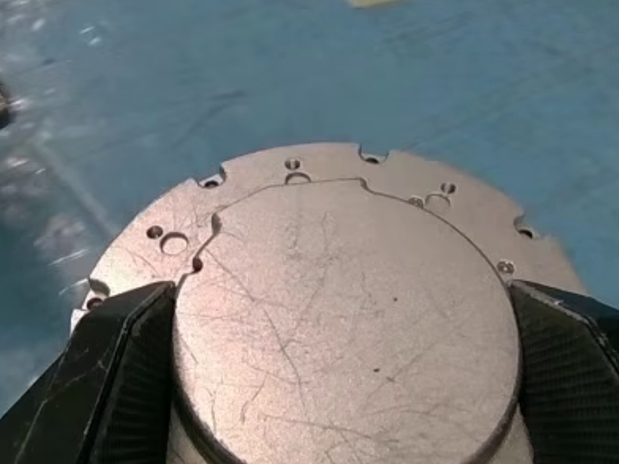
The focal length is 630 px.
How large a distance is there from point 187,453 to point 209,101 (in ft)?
0.41

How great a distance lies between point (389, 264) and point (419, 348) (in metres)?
0.01

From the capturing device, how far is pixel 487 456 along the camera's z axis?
3.29 inches

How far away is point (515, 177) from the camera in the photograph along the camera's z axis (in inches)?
7.01

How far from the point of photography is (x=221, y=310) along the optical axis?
3.65 inches

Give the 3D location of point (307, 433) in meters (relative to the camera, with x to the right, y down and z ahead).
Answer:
(0.000, 0.026, 0.081)

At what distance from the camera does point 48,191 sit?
16.5cm

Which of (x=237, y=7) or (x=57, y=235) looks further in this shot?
(x=237, y=7)

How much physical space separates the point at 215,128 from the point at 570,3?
0.14 meters

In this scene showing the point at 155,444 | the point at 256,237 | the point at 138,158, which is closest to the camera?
the point at 155,444

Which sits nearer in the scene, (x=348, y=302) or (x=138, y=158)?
(x=348, y=302)

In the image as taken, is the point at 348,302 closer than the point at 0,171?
Yes

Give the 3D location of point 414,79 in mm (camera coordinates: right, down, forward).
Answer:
(33, -48, 200)

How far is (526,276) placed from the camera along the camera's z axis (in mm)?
107

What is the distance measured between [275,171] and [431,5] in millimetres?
135

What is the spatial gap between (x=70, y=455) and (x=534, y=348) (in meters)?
0.06

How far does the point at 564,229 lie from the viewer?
168mm

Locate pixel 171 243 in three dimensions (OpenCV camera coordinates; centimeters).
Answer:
(-2.4, 0.2, 10.8)

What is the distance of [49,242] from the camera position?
0.509ft

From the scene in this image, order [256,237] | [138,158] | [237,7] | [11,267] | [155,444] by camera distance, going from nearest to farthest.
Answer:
[155,444], [256,237], [11,267], [138,158], [237,7]

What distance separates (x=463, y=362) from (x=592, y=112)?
136 mm

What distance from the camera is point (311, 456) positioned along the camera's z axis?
0.259 ft

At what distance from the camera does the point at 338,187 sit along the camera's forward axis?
10.8 cm
